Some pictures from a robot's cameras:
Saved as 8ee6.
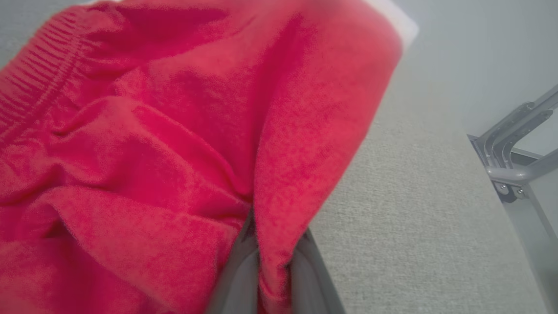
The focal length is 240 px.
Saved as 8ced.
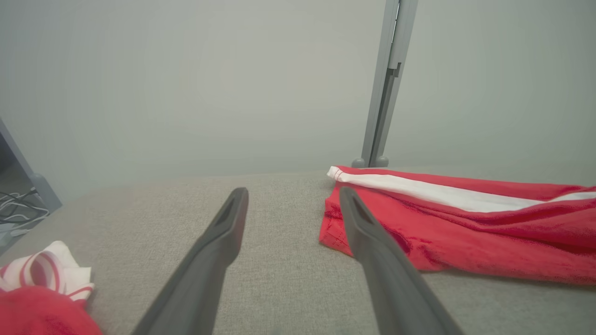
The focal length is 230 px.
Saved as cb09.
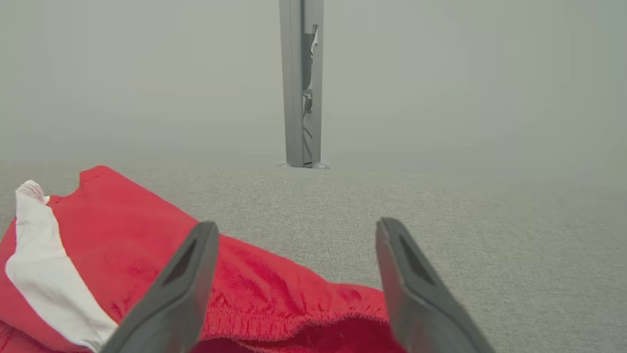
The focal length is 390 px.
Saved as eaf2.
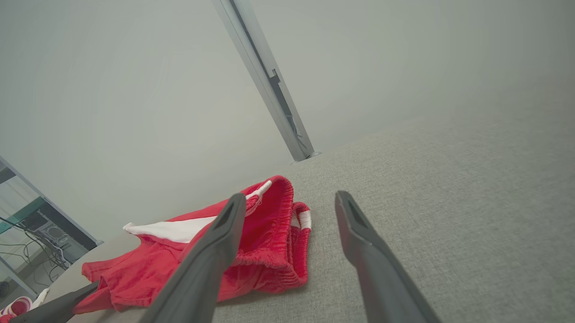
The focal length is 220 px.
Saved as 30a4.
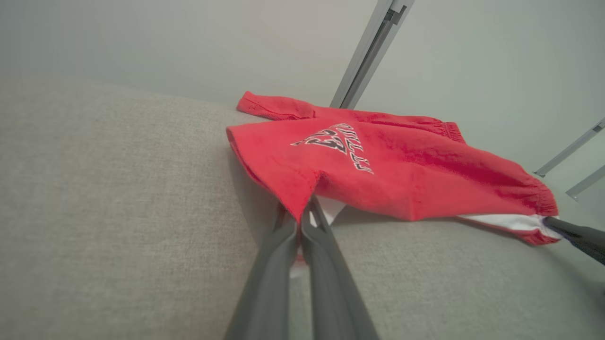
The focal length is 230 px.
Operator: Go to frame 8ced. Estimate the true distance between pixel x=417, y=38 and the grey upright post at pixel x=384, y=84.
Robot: 0.122 m
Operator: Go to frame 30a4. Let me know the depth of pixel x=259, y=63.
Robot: 0.459 m
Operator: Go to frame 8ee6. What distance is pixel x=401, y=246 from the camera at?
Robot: 0.147 m
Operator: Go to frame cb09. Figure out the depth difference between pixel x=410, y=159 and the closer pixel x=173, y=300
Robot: 0.696 m
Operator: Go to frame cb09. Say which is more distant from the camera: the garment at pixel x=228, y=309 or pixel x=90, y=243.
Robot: Pixel x=90, y=243
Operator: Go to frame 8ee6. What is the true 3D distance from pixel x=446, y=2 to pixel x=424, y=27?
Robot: 0.051 m
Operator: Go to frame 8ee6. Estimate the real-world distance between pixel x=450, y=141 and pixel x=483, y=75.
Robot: 0.500 m
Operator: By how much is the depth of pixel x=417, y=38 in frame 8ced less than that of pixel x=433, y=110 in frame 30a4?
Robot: 0.101 m
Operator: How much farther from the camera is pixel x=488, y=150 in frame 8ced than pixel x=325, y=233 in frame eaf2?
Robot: 0.497 m
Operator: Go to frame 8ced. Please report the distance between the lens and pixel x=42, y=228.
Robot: 0.282 m
